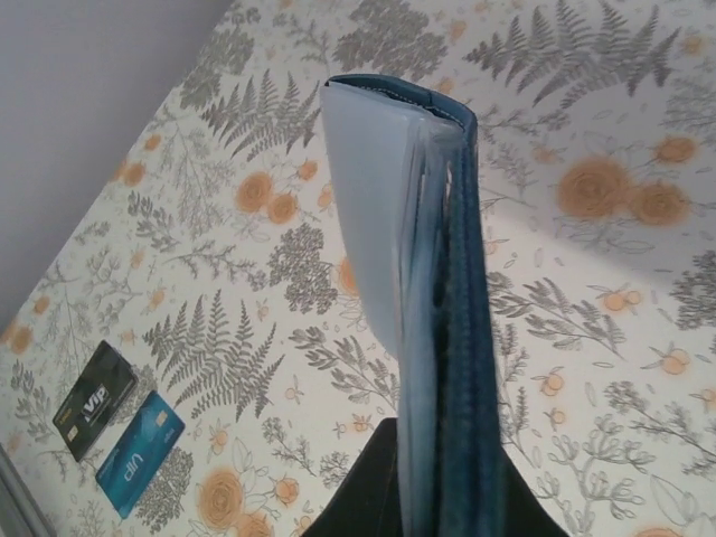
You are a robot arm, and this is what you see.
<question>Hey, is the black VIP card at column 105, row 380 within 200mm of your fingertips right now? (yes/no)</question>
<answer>No</answer>
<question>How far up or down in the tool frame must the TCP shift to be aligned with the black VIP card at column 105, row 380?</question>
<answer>Down 198mm</answer>
